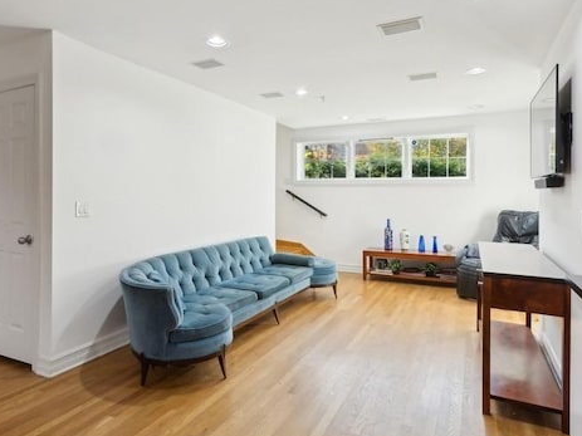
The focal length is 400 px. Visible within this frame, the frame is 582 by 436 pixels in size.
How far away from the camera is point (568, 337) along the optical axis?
2231 mm

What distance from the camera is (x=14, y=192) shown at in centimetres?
293

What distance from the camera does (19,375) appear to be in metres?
2.79

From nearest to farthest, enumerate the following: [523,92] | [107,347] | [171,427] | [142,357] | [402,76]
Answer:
[171,427], [142,357], [107,347], [402,76], [523,92]

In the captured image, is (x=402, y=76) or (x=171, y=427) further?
(x=402, y=76)

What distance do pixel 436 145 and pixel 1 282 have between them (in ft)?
18.8

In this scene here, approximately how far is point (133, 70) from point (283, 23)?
1498mm

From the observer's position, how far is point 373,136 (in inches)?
256

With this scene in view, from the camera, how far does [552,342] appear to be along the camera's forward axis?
307 cm

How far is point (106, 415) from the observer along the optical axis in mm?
2325

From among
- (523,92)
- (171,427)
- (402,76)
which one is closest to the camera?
(171,427)

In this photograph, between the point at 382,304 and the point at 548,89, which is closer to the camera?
the point at 548,89

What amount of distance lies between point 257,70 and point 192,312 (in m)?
2.17

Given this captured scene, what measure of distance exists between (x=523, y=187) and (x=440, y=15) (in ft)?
13.0

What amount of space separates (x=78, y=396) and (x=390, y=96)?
416cm

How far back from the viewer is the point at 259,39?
287 centimetres

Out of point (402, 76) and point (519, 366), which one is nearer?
point (519, 366)

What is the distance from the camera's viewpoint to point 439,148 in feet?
20.3

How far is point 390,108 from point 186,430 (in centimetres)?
451

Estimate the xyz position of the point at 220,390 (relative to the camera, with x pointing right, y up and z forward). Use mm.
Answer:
(-471, -1132, 2671)

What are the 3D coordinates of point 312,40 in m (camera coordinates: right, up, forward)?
(0.15, 1.31, 2.92)

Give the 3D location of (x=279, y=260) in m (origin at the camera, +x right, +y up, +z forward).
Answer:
(-0.15, -0.52, 4.95)

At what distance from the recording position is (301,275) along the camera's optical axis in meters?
4.53
